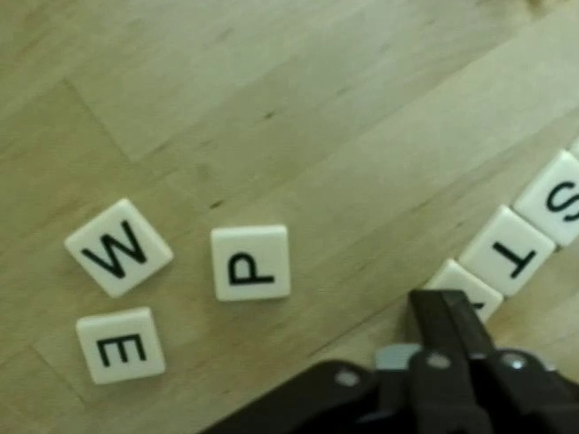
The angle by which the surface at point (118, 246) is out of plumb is 90 deg.
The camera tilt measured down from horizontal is 71 deg.
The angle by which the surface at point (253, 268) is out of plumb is 88 deg.
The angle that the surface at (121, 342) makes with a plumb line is 89 deg.
